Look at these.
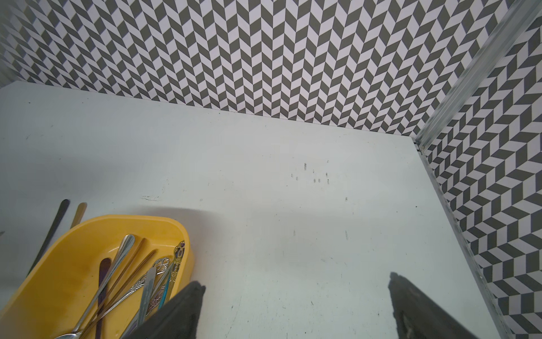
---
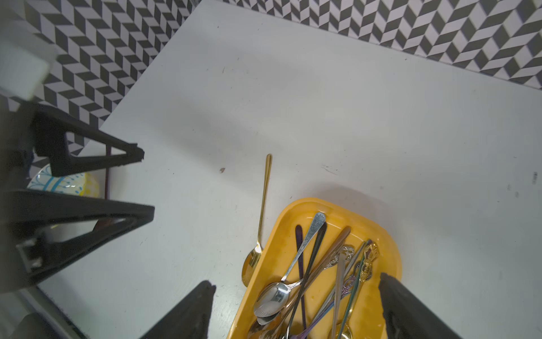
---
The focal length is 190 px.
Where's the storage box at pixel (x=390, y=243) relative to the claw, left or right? Right
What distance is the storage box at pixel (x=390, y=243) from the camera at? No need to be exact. 0.23 m
